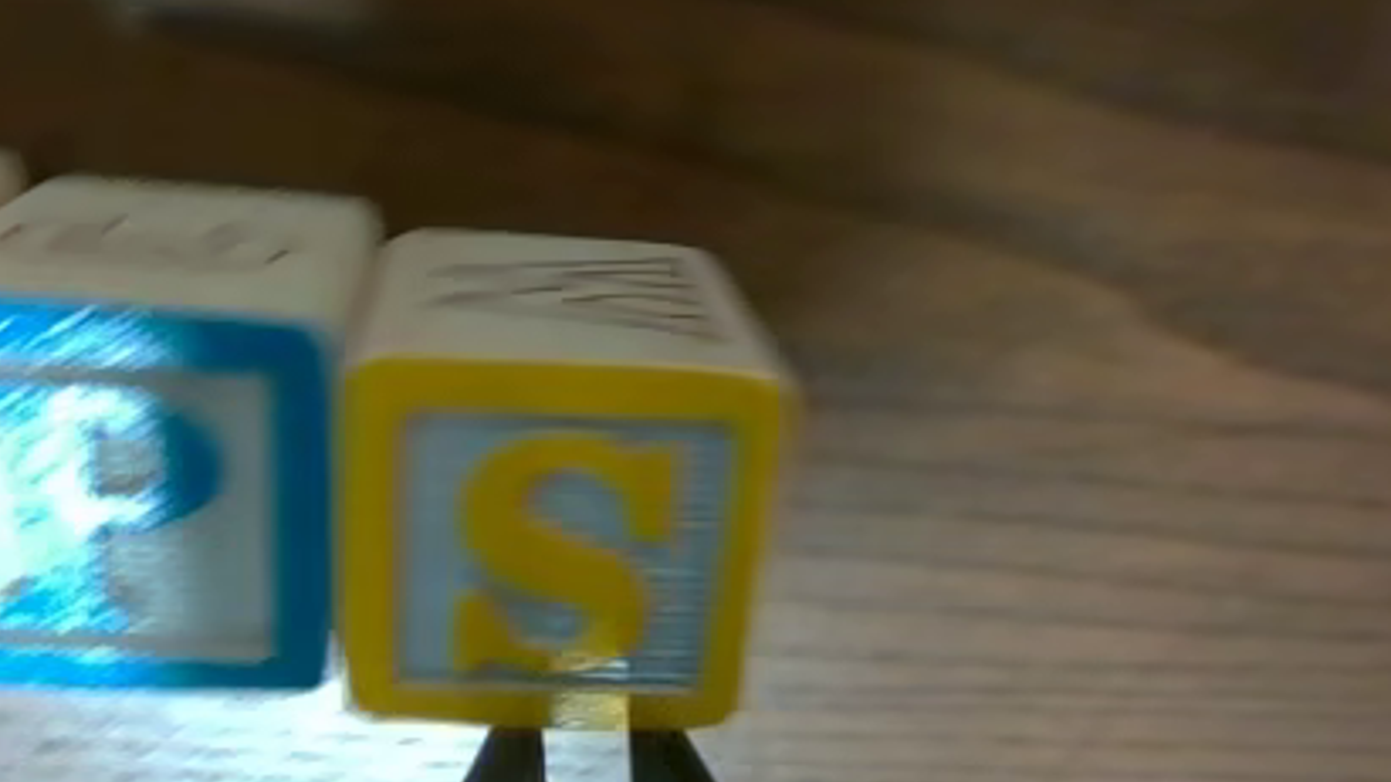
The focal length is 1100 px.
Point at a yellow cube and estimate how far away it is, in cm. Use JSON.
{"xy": [566, 387], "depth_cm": 7.1}
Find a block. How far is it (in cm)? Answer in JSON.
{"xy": [99, 346], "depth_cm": 6.9}
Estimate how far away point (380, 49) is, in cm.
9.2
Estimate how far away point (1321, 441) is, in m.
0.11
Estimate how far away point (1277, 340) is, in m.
0.11
